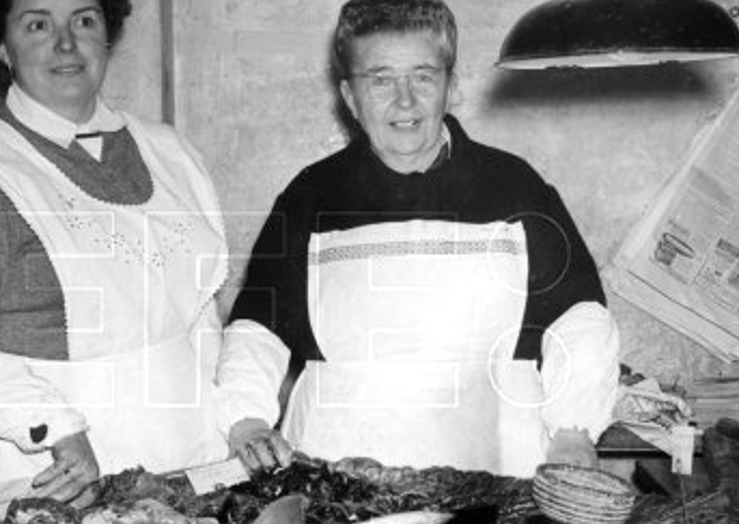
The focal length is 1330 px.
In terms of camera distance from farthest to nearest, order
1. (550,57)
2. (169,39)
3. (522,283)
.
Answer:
(169,39) → (522,283) → (550,57)

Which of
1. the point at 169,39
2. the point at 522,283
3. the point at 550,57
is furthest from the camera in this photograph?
the point at 169,39

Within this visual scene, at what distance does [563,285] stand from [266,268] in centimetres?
77

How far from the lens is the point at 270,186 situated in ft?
15.4

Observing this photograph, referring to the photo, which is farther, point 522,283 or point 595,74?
point 595,74

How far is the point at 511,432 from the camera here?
3.47 m

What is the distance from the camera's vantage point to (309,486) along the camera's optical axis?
262 cm

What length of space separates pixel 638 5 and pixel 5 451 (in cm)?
180

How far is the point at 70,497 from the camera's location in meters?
2.80

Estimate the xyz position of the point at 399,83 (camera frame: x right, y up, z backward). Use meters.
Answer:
(0.07, 0.44, -3.32)

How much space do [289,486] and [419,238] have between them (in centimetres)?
101

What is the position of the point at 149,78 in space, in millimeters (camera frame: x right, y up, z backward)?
(-730, 608, -4397)

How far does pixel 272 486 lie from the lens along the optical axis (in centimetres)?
266

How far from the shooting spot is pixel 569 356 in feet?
10.7

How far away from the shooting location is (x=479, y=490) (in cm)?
280

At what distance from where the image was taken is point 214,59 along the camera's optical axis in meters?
4.63

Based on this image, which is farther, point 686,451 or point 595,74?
point 595,74

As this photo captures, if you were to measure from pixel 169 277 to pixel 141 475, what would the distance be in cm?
69

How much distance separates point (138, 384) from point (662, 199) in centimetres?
224

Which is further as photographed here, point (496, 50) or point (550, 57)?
point (496, 50)

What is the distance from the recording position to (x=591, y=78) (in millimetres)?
4777

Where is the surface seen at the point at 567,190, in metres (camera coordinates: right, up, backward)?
(0.70, 0.25, -4.80)

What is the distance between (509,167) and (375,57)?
19.5 inches
